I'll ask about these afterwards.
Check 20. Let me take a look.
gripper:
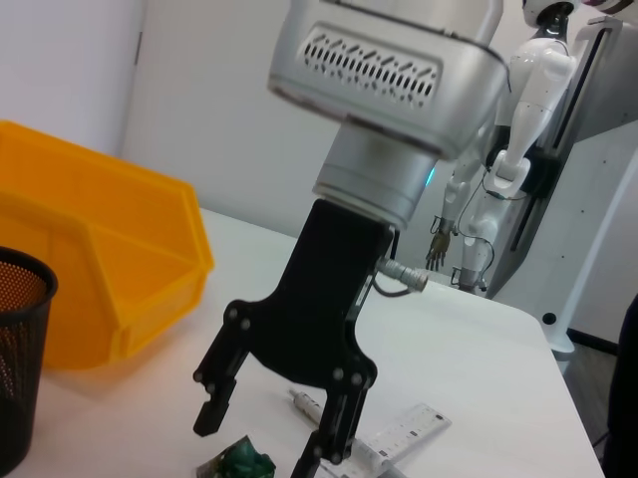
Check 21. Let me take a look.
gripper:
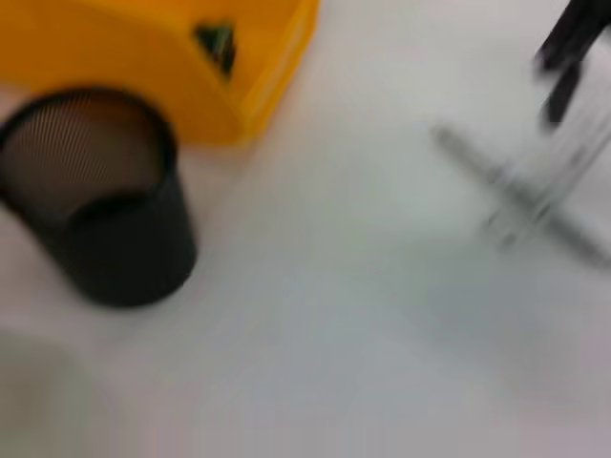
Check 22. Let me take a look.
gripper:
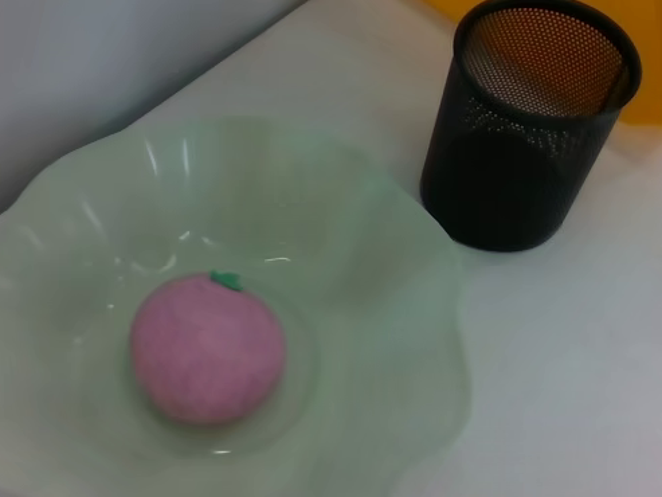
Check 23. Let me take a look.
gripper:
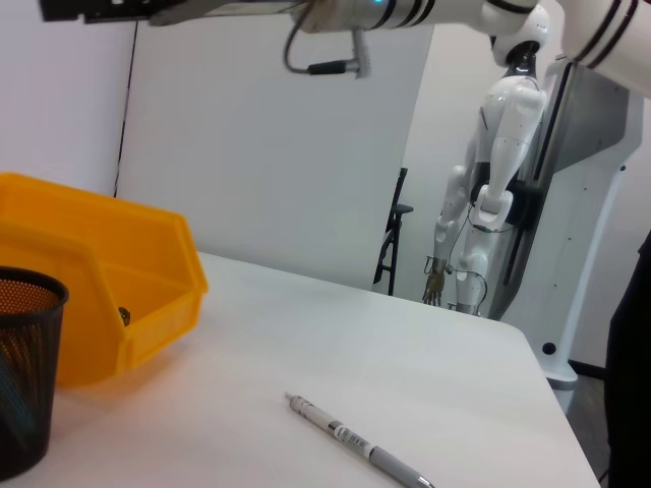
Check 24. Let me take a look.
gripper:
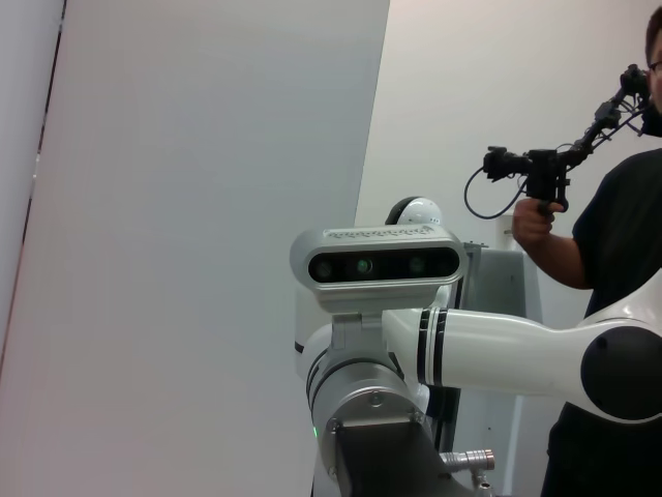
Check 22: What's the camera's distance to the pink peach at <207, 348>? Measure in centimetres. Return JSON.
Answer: {"answer_cm": 33.4}
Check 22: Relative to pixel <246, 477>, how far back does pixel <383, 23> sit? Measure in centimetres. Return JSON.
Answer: {"answer_cm": 17.3}
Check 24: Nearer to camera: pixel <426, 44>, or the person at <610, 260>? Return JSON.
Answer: {"answer": "person at <610, 260>"}
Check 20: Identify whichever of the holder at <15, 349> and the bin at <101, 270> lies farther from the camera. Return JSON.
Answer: {"answer": "bin"}
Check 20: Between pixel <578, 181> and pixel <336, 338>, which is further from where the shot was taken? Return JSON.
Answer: {"answer": "pixel <578, 181>"}
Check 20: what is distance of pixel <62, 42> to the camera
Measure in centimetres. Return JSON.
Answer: {"answer_cm": 65.9}
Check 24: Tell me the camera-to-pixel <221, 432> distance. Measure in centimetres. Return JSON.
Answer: {"answer_cm": 79.1}
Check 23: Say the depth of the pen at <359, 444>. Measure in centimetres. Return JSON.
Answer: {"answer_cm": 45.5}
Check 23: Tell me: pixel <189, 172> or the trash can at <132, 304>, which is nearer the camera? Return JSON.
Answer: {"answer": "trash can at <132, 304>"}
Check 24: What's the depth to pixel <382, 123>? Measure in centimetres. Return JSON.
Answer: {"answer_cm": 264.8}
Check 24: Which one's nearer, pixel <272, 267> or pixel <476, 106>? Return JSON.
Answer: {"answer": "pixel <272, 267>"}
